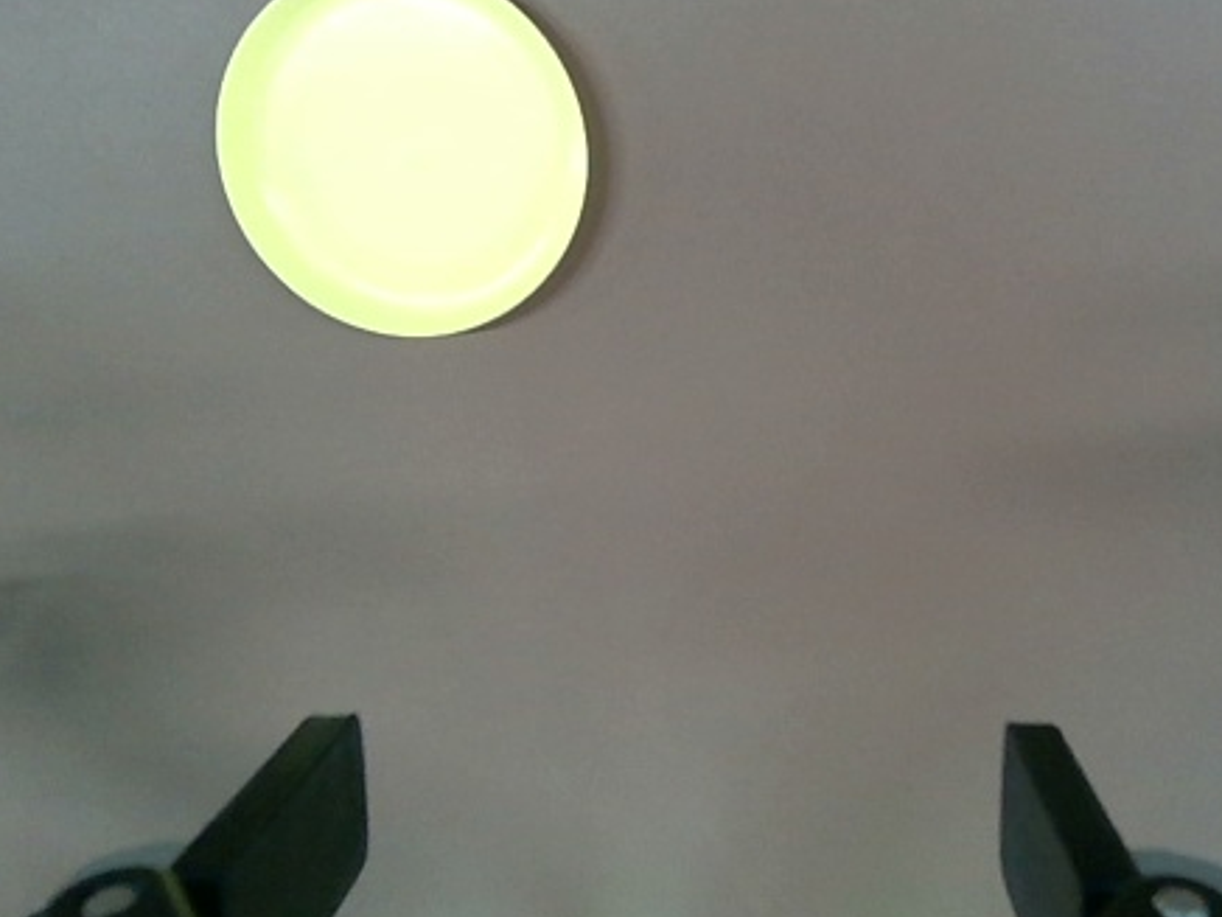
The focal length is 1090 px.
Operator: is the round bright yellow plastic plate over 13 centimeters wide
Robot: yes
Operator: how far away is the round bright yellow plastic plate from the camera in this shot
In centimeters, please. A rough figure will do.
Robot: roughly 54 centimeters
